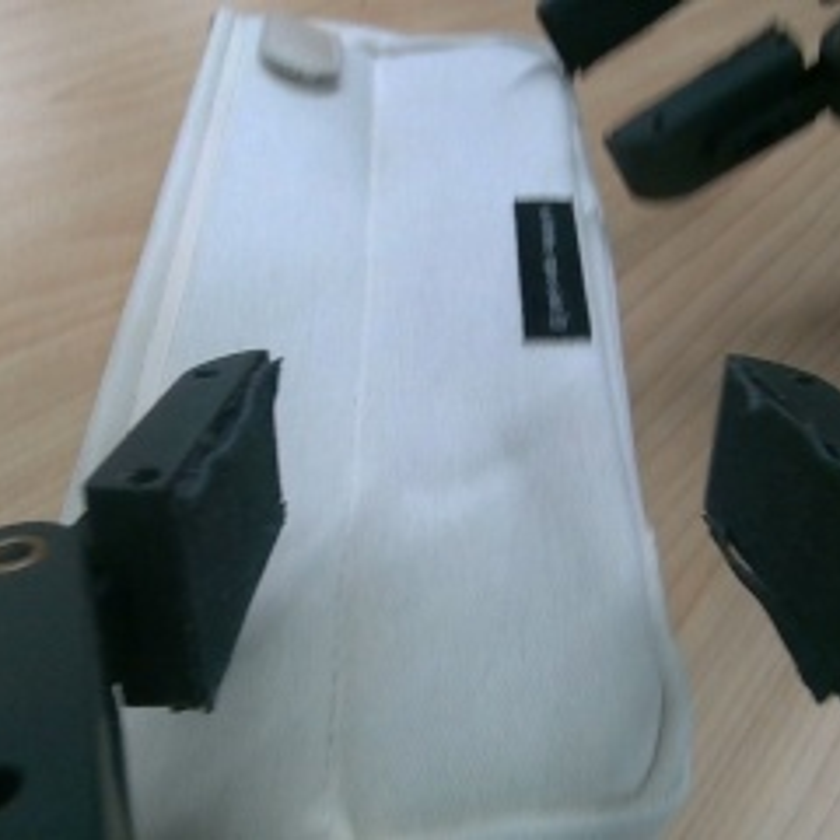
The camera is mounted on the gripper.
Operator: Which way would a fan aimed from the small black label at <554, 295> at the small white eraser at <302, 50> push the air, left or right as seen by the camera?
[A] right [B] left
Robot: B
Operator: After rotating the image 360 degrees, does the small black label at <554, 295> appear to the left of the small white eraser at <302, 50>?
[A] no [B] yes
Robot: A
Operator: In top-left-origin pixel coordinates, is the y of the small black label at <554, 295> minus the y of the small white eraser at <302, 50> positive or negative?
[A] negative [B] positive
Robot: B
